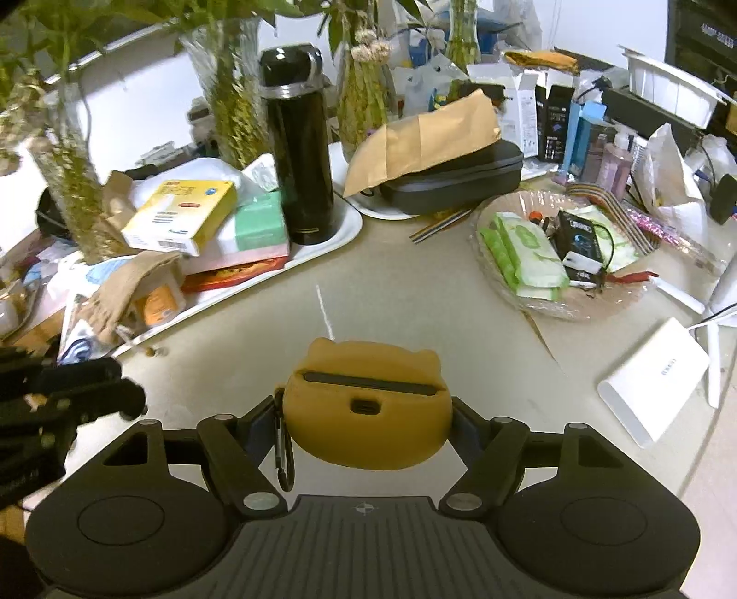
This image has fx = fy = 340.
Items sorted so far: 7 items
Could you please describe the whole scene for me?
A black gripper holds a small mustard-coloured case with a loop attached, above a pale tabletop. Around the edges of the table are glass vases with plants, a tall black flask, boxes and packets on a white tray, and a clear bowl of small items. A white box lies on the right side.
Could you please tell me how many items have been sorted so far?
So far, 7 items have been sorted.
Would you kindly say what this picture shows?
The picture shows a gripper holding a small yellowish-brown case over a cluttered table.
How far is the bare beige tabletop at (415, 286) from where the picture was taken?
That's 36.4 cm.
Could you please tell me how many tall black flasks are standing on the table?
There is one tall black flask.
